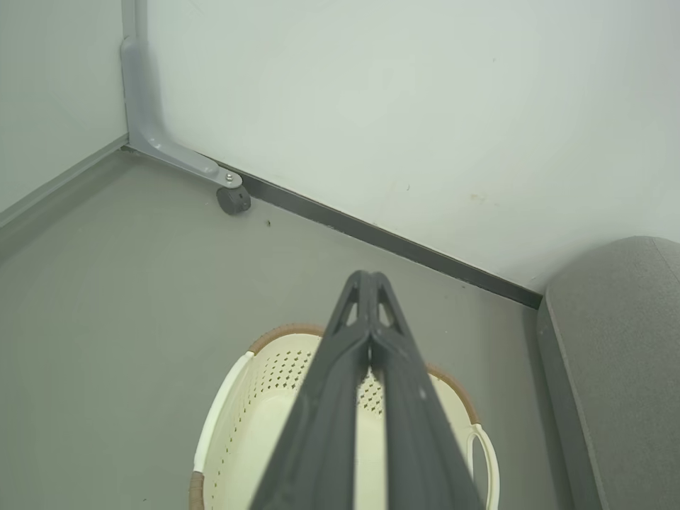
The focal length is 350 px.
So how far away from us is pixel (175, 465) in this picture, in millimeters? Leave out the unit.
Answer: 407
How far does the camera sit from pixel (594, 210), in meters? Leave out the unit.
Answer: 0.612
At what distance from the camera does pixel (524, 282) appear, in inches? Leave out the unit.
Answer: 30.2
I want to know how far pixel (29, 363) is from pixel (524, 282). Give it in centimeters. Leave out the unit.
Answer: 88.1
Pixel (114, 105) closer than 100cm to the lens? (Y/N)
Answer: Y
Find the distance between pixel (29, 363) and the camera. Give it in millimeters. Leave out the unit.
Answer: 424
